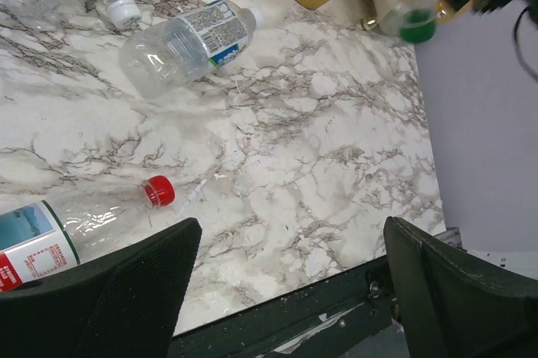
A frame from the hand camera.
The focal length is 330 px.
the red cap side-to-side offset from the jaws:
left 141 millimetres
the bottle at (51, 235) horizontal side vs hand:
left
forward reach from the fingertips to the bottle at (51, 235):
48 millimetres
